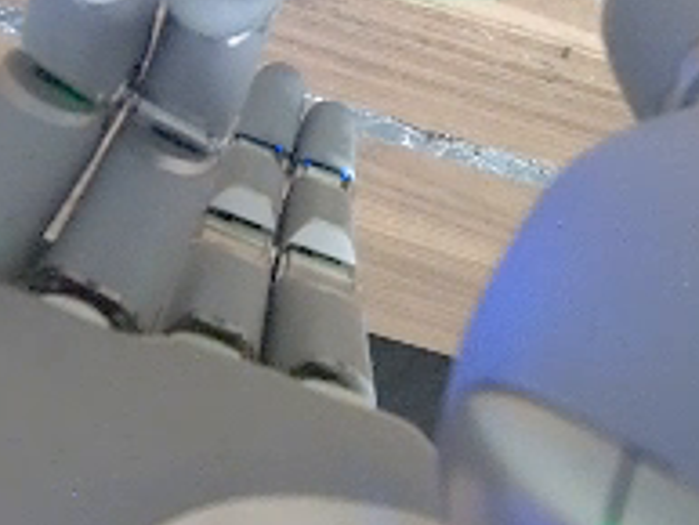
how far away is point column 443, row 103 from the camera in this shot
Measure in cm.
26.4 cm
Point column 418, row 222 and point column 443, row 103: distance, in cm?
10.2 cm
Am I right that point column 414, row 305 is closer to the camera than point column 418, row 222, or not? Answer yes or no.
No
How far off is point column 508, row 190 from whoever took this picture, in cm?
31.5 cm
